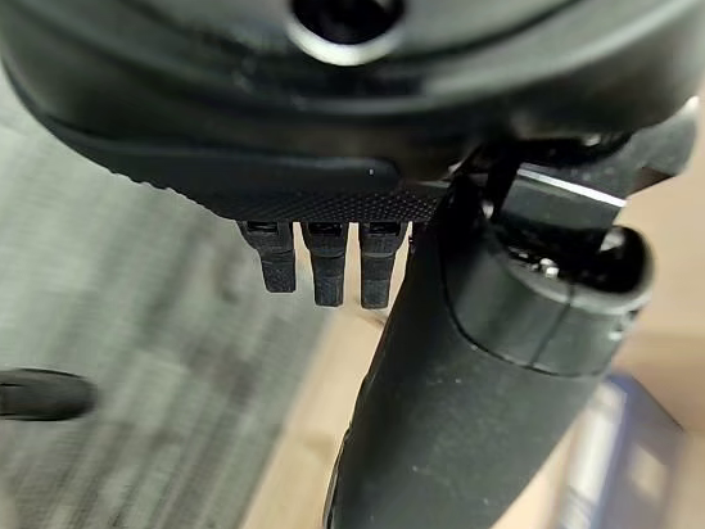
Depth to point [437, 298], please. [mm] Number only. 61
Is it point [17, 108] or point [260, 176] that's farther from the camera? point [17, 108]
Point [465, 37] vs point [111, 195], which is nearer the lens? point [465, 37]
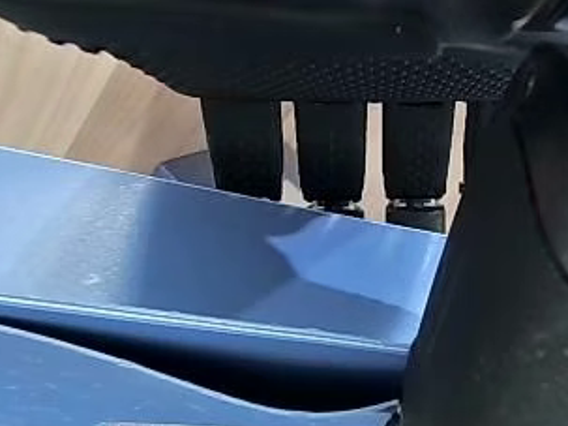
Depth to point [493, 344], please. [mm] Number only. 66
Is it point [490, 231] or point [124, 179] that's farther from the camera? point [124, 179]
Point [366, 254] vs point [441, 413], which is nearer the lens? point [441, 413]
